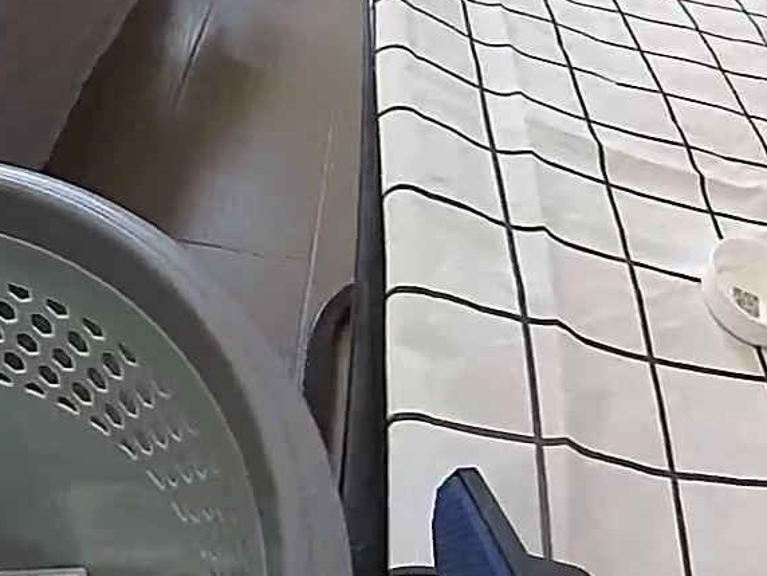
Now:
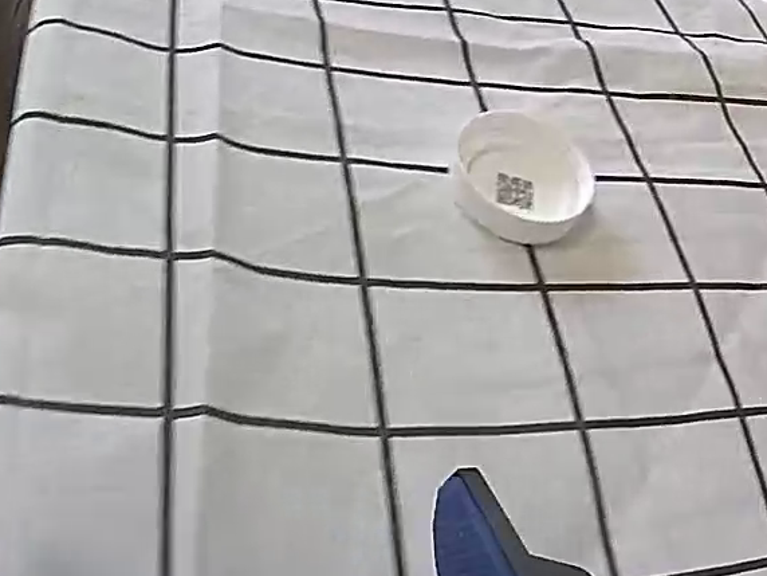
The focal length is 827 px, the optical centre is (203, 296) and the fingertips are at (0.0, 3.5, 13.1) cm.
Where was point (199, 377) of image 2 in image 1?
[558, 416]
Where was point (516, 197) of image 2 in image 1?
[748, 307]
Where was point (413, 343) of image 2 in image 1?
[687, 410]
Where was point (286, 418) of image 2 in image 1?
[612, 455]
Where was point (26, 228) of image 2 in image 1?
[418, 282]
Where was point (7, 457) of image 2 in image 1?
[426, 462]
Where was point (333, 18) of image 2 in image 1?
[603, 140]
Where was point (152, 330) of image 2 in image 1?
[520, 376]
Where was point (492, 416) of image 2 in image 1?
[741, 472]
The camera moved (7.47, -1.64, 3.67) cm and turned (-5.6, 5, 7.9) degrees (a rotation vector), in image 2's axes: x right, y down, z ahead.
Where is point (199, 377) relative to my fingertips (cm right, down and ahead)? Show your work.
In image 1: (558, 416)
Lens distortion: too large to triangulate
Depth ~ 16.6 cm
Right of the camera = (x - centre x) * depth / focal length = (199 - 203) * 16.6 / 827 = -0.1 cm
Down from the camera = (y - centre y) * depth / focal length = (377 - 296) * 16.6 / 827 = 1.6 cm
Offset = (right, down, depth) - fingertips = (-0.1, 1.6, 16.6) - (0.0, 3.5, 13.1) = (-0.1, -1.9, 3.5) cm
Between the fingers? no
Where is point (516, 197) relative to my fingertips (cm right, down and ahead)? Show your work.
In image 1: (748, 307)
Lens distortion: too large to triangulate
Depth ~ 20.9 cm
Right of the camera ~ 8.4 cm
Down from the camera ~ -2.6 cm
Offset = (right, down, depth) - fingertips = (8.4, -2.6, 20.9) - (0.0, 3.5, 13.1) = (8.4, -6.1, 7.8) cm
Between the fingers? no
